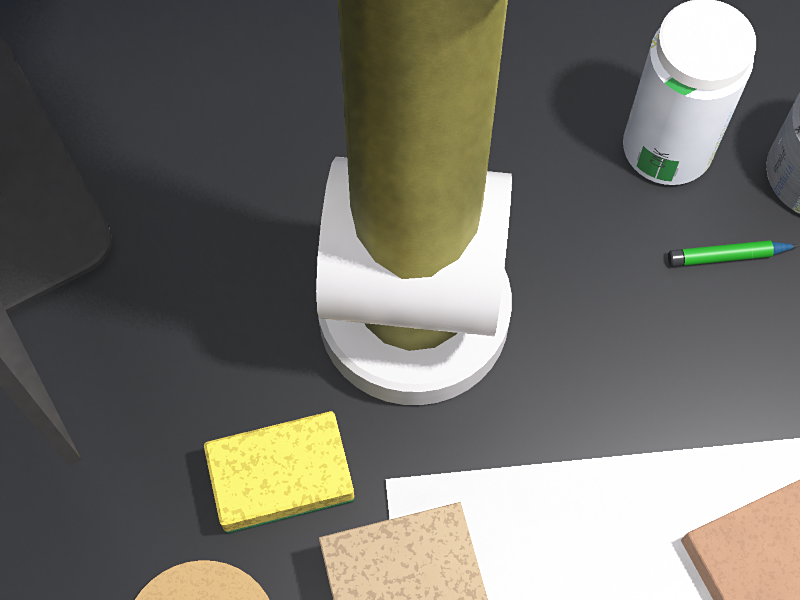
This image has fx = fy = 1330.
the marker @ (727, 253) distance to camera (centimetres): 91.4
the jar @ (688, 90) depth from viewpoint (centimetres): 83.4
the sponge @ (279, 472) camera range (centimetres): 83.8
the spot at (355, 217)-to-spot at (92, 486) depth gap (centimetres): 12.4
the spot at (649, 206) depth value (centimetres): 94.0
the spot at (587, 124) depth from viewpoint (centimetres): 96.6
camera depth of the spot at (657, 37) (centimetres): 85.0
